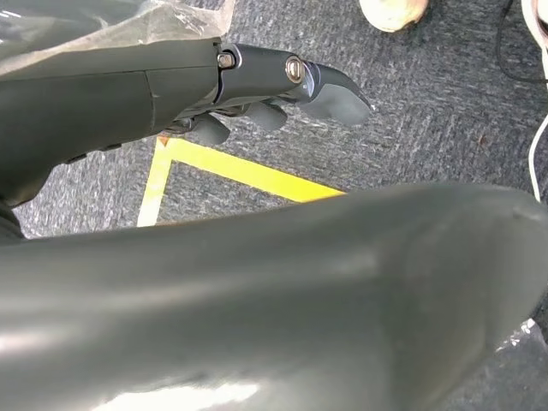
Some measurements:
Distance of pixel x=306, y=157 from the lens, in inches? Depth: 25 inches.
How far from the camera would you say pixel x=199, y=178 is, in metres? Maybe 0.69 metres.
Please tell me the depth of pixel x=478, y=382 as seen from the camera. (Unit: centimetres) Approximately 58 centimetres.
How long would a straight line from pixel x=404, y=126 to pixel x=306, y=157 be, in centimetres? Best guess: 16 centimetres.
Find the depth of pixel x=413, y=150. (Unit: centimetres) It's roughly 58 centimetres from the lens.
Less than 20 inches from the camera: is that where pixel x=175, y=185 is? Nope.
